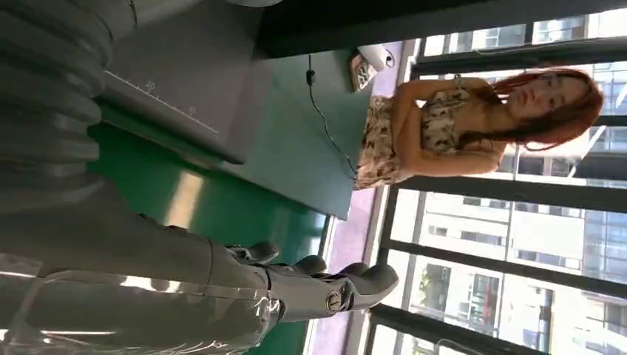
1. Compute the norm of the vector from pixel column 350, row 245 to pixel column 557, row 225.
(a) 1.59 m
(b) 2.35 m
(a)
2. Compute the norm of the vector from pixel column 514, row 313 to pixel column 525, row 333.
(a) 0.40 m
(b) 0.24 m
(c) 0.08 m
(d) 0.14 m
(d)
3. Compute the norm of the vector from pixel column 399, row 331 to pixel column 266, row 217.
(a) 5.29 m
(b) 2.47 m
(c) 3.62 m
(b)
4. what depth is pixel column 331, row 38 at
(a) 0.36 m
(b) 0.25 m
(a)
5. I want to know how far pixel column 525, row 333 is from the camera.
(a) 2.28 m
(b) 0.43 m
(c) 1.31 m
(d) 0.75 m
(a)
6. Say the depth of pixel column 350, row 245.
(a) 0.77 m
(b) 0.43 m
(c) 2.53 m
(d) 1.40 m
(c)
7. How do pixel column 399, row 331 and pixel column 266, row 217 compare, which is closer to the camera?
(a) pixel column 399, row 331
(b) pixel column 266, row 217
(b)
